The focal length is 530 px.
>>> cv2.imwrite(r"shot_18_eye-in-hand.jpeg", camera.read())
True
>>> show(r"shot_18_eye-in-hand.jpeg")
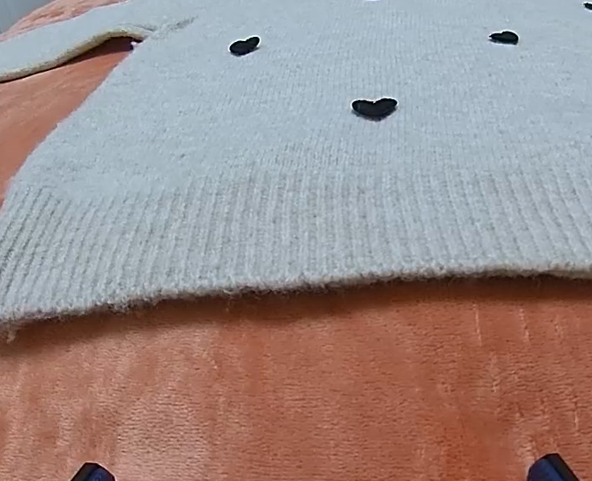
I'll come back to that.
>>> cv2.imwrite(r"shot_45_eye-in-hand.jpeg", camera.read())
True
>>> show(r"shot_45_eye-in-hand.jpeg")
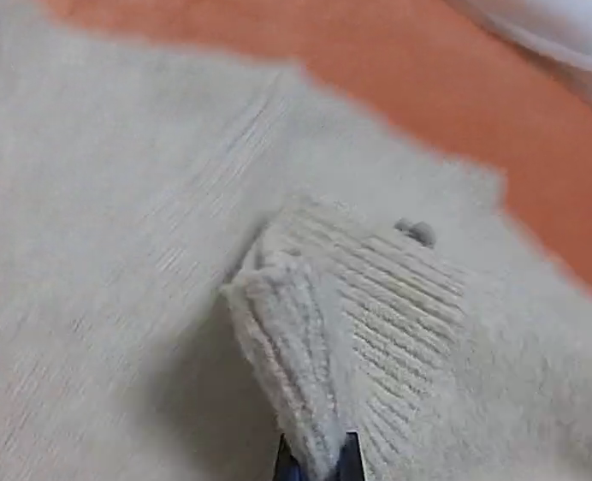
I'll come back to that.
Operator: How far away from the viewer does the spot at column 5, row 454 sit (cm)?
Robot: ~10.4 cm
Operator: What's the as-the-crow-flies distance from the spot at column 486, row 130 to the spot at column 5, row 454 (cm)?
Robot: ~34.3 cm
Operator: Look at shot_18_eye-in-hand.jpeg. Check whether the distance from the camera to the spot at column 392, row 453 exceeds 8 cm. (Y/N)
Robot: Y
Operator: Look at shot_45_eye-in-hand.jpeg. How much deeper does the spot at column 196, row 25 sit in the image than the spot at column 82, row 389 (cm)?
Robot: ~11.4 cm
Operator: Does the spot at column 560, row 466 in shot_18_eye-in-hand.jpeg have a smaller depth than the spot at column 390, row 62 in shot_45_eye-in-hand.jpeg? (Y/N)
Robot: Y
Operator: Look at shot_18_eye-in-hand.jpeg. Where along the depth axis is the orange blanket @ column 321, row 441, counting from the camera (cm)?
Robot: ~12.2 cm
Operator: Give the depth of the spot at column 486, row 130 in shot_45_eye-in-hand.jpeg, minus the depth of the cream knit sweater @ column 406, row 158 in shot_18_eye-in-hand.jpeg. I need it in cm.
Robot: 14.9 cm
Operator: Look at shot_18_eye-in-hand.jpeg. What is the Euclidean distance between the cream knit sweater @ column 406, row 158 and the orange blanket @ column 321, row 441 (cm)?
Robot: ~11.8 cm
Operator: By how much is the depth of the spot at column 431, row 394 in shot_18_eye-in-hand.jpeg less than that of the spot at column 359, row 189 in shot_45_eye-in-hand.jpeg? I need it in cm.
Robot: 9.0 cm
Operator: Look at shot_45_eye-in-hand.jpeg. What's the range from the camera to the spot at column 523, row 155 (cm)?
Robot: ~35.8 cm
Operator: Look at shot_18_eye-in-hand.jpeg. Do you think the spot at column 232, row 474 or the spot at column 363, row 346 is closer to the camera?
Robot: the spot at column 232, row 474
